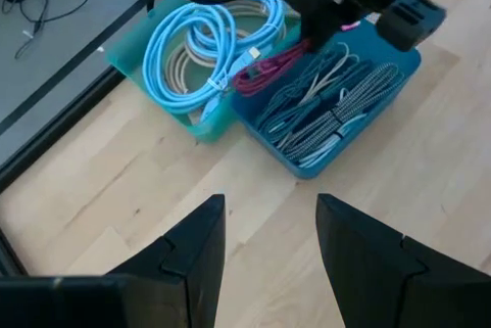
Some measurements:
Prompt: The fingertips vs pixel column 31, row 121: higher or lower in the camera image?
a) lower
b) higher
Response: a)

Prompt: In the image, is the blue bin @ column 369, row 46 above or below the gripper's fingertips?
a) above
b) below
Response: a)

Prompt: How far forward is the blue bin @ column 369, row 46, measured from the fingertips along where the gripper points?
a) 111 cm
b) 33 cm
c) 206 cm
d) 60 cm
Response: b)

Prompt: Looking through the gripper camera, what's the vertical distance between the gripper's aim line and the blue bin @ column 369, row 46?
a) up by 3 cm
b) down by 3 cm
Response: a)

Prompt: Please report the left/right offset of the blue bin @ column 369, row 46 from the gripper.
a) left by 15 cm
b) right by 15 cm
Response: b)

